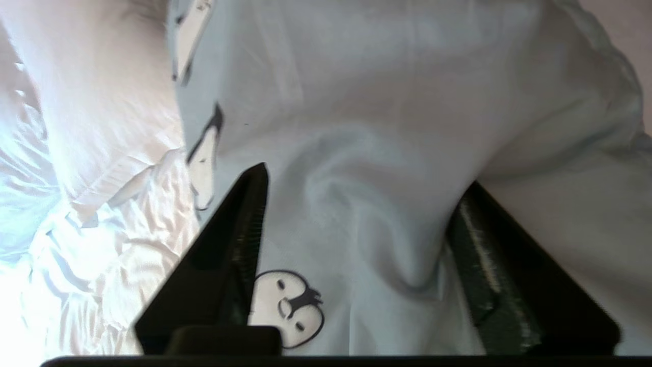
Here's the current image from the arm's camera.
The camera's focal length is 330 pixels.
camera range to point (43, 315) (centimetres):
90.0
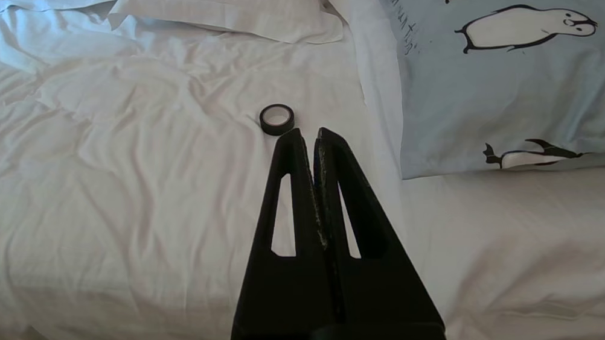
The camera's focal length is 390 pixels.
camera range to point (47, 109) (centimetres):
61.9
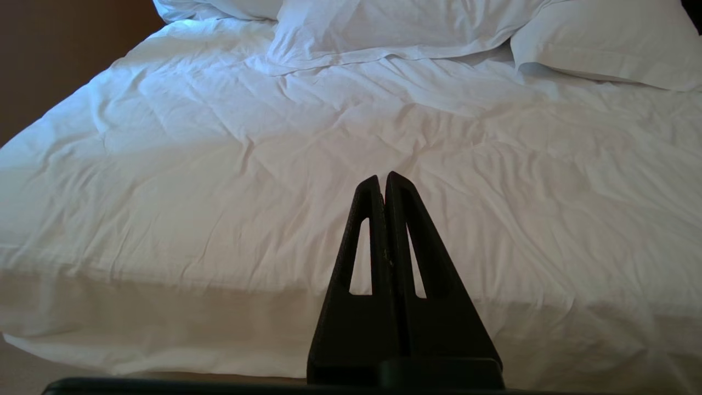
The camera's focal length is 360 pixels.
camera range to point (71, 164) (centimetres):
63.0
